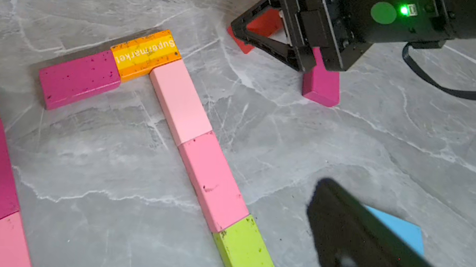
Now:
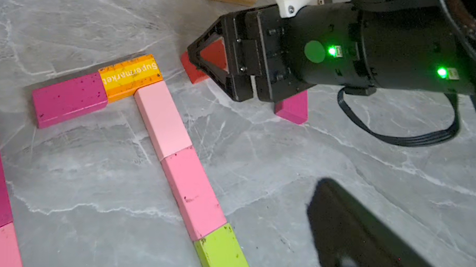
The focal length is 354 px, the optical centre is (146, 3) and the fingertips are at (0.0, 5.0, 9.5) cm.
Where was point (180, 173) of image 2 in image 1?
[198, 161]
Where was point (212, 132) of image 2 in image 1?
[234, 115]
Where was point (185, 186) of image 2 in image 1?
[204, 174]
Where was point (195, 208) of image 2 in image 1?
[215, 198]
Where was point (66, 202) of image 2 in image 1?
[76, 189]
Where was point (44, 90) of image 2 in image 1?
[52, 69]
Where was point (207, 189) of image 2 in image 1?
[228, 177]
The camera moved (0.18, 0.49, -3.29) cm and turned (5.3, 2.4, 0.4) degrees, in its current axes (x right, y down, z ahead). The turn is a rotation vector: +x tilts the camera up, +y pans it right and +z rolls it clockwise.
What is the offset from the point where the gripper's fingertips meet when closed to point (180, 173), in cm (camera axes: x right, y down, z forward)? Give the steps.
Same point in image 1: (198, 161)
Lens distortion: small
Without the rotation = (198, 161) rotated by (-5.3, -2.4, -0.4) degrees = (186, 201)
Disparity in y = 201 - 173 = 28 px
Pixels from centre = 201 - 3 = 198 px
Depth = (focal length * move down - pixels from centre * move ahead) / disparity = (354 * 0.49 - 198 * (-3.29)) / 28 = (173.46 - (-651.42)) / 28 = 824.88 / 28 = 29.5 cm
Right of the camera: about 2.8 cm
Down from the camera: about 13.3 cm
From the fingertips = (right, down, depth) - fingertips = (2.8, 13.3, 29.5) - (0.0, 5.0, 9.5) = (2.8, 8.3, 20.0) cm
Is that point where the fingertips would close? no
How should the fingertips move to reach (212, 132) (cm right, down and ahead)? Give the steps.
Same point in image 1: (234, 115)
Lens distortion: small, but non-square pixels can throw off triangulation
Depth by eye: about 33.7 cm
Right of the camera: about 6.3 cm
Down from the camera: about 11.6 cm
From the fingertips = (right, down, depth) - fingertips = (6.3, 11.6, 33.7) - (0.0, 5.0, 9.5) = (6.3, 6.6, 24.2) cm
Is that point where the fingertips would close? no
